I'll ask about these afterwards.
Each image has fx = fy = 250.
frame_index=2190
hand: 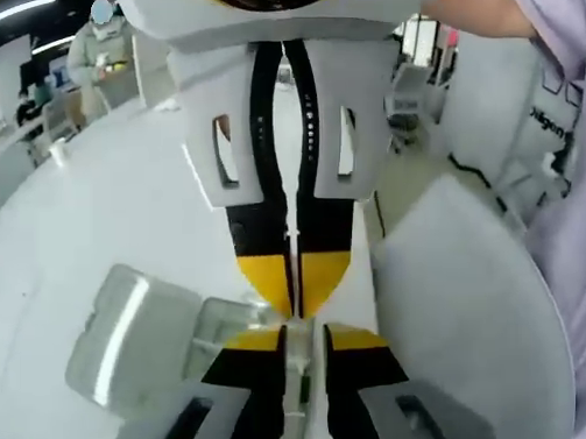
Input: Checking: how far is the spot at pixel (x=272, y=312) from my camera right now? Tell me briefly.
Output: It's roughly 9.4 inches from the lens.
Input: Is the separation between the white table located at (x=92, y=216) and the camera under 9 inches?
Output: No
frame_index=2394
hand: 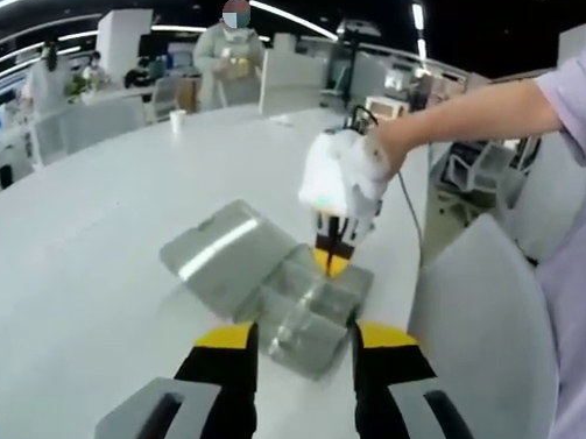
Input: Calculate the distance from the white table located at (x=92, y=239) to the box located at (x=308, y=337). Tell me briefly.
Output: approx 16.6 inches
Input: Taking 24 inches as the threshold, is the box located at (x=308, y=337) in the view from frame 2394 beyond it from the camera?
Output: No
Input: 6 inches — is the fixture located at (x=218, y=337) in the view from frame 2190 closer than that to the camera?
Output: No
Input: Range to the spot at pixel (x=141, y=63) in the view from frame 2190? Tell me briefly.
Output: 28.8 inches or so.
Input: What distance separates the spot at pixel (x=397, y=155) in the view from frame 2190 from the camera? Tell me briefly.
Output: Approximately 89.0 inches.
